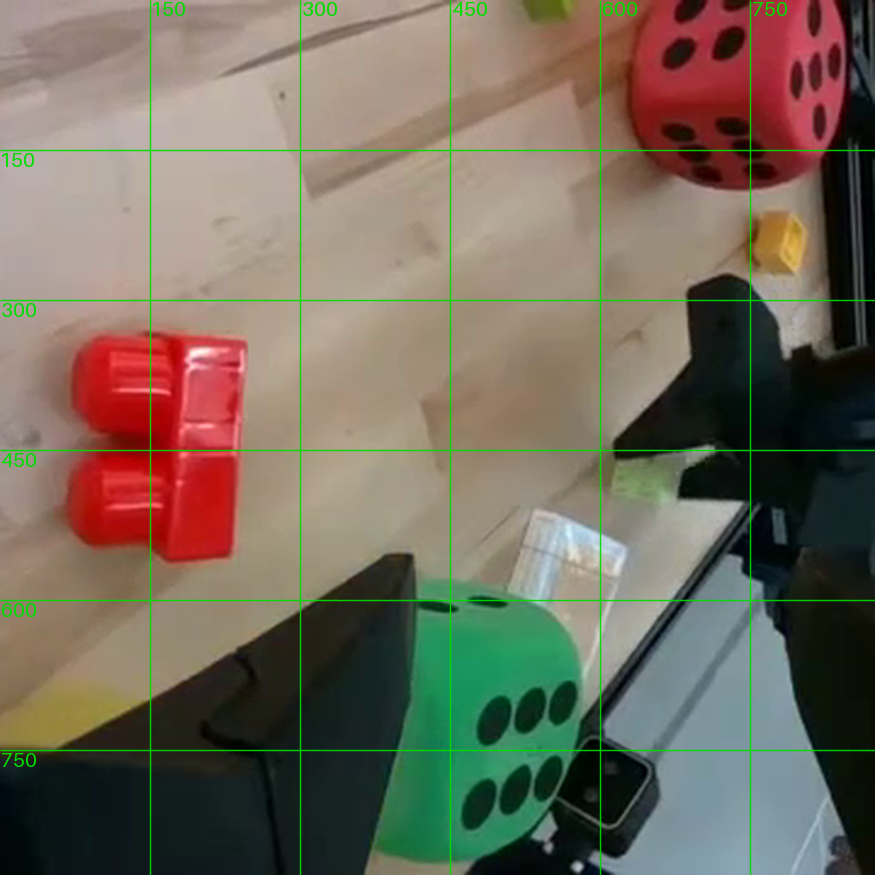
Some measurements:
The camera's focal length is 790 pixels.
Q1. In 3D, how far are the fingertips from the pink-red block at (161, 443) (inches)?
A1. Approximately 6.1 inches.

